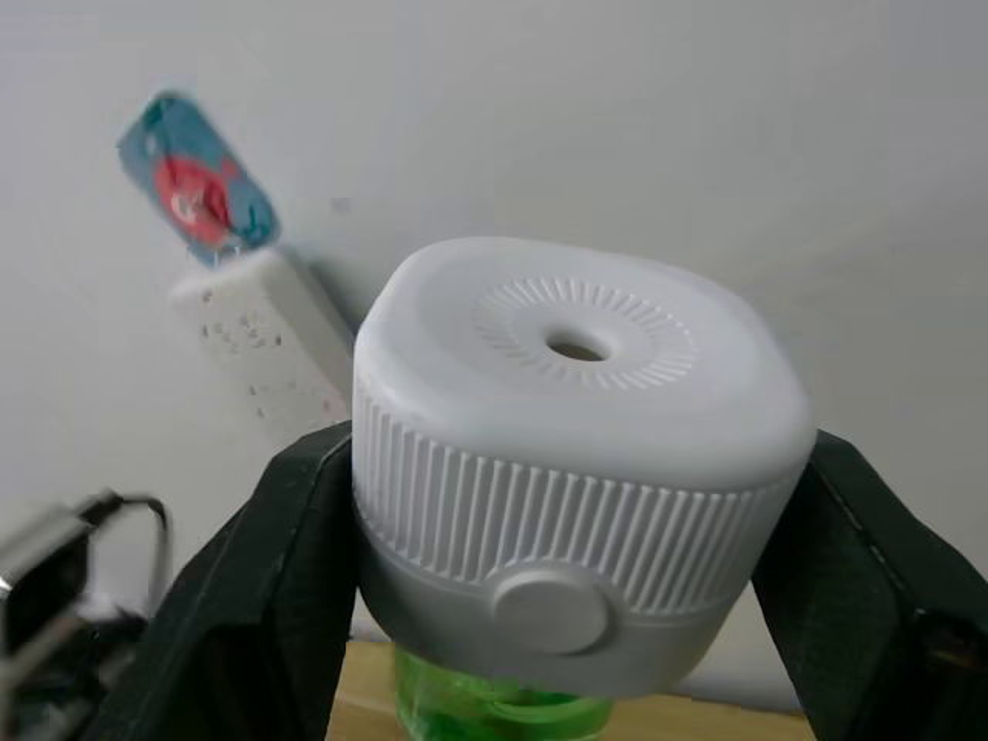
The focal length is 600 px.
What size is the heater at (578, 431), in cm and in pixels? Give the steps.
Physical size ≈ 6.5 cm
Edges: (532, 685), (610, 255)
Apparent size = √((610 - 532)² + (685 - 255)²) = 437 px
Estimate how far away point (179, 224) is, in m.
0.334
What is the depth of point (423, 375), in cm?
6.5
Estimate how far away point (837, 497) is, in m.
0.069
